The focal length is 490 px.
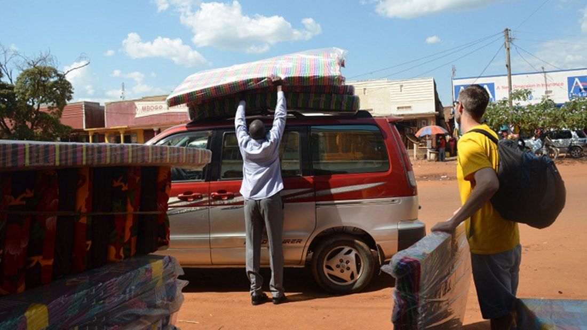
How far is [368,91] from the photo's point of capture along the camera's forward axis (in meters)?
35.2

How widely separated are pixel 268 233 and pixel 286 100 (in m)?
1.44

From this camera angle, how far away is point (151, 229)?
241 cm

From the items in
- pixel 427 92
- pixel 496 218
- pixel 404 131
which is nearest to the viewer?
pixel 496 218

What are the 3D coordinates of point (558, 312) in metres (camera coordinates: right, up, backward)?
(2.00, -1.11, -3.67)

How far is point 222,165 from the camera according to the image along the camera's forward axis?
547cm

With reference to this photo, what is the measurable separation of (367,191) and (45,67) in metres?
30.5

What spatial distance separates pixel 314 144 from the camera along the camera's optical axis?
543 centimetres

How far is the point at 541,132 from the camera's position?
25203 millimetres

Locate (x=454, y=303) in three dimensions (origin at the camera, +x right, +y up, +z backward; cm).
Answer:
(107, -91, -322)

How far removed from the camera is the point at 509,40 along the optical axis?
2952cm

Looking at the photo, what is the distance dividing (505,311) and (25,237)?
9.42 ft

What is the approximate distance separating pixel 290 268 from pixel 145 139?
112 ft

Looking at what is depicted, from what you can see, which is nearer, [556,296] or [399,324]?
[399,324]

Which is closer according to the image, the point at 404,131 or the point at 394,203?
the point at 394,203

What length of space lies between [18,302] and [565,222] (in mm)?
9471

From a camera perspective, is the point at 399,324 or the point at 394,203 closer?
the point at 399,324

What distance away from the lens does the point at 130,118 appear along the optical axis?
38.3 m

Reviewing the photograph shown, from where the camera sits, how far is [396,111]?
34.7 meters

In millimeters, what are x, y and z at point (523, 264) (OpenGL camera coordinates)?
(2885, -1247, -6102)

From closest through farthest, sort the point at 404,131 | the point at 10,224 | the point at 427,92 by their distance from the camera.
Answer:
the point at 10,224 → the point at 404,131 → the point at 427,92

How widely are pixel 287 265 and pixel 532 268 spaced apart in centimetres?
300

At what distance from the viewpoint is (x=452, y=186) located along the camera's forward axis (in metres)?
17.0
